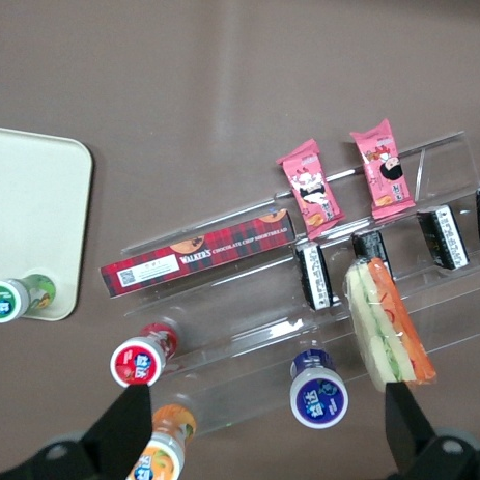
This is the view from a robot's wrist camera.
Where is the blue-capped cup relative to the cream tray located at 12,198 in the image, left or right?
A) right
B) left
A
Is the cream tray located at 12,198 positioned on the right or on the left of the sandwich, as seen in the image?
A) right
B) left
B
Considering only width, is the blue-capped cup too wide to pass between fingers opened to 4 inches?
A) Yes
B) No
B
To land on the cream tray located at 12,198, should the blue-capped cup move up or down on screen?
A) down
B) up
B
